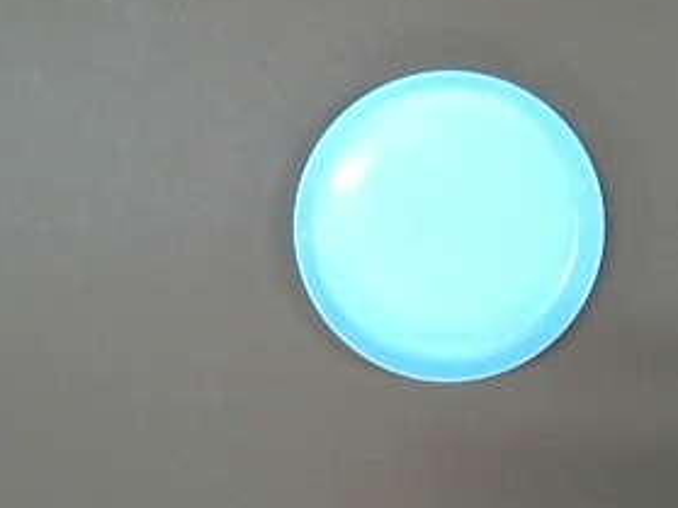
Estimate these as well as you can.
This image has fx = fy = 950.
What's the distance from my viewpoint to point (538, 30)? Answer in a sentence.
The estimated depth of point (538, 30) from the camera is 56.9cm.

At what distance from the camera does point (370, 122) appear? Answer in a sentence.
The distance from the camera to point (370, 122) is 57.0cm.

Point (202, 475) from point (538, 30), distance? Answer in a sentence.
Point (538, 30) lies at a distance from point (202, 475) of about 34.5cm.

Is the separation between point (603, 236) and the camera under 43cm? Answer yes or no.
no

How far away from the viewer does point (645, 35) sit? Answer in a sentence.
Relative to the camera, point (645, 35) sits at a depth of 56.3cm.

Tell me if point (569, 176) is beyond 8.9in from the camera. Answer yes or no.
yes

